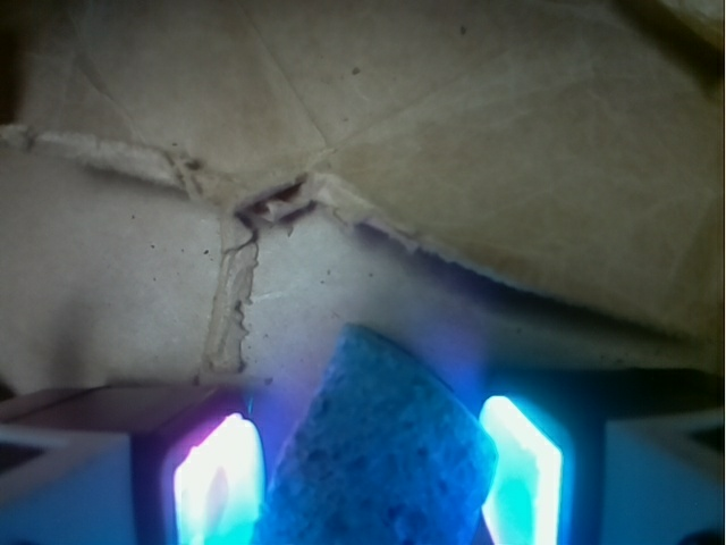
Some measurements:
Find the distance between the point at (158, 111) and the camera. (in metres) about 0.070 m
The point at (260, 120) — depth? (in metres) about 0.070 m
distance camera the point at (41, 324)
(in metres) about 0.068 m
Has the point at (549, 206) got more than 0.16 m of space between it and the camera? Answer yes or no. no
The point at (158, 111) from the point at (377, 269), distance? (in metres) about 0.052 m
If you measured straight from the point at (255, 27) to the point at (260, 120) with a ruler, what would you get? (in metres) about 0.019 m
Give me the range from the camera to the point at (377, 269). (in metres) about 0.068 m
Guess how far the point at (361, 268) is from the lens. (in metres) about 0.068 m
